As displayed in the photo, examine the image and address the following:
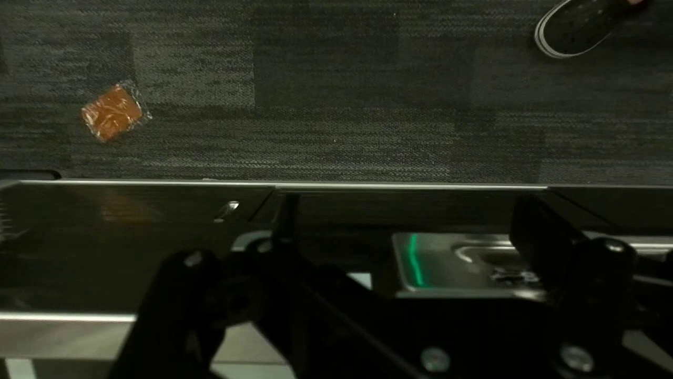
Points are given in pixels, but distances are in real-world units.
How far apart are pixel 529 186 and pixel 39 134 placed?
125.4 centimetres

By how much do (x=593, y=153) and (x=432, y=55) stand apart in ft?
1.51

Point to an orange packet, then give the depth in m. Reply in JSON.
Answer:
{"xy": [113, 111], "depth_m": 0.992}

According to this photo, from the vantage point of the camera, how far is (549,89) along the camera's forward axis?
2.996 ft

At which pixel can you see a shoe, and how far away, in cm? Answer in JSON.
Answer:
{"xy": [575, 26], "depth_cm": 82.8}

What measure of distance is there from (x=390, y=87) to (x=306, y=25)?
0.808 ft

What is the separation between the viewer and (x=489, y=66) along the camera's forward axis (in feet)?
2.98

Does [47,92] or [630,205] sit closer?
[630,205]

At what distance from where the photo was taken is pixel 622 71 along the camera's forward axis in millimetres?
894

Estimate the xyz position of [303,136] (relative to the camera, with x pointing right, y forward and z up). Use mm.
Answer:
(-86, 976, 139)

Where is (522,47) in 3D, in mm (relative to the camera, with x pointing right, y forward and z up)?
(429, 895, 333)

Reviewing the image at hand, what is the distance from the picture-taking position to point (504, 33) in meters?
0.89

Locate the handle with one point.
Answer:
(446, 268)

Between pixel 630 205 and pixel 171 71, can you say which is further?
pixel 171 71

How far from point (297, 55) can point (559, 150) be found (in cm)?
68.0

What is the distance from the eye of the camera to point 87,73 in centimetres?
97.6

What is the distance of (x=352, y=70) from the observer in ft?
3.06

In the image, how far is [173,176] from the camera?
1.02 meters

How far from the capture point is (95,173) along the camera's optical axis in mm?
1032
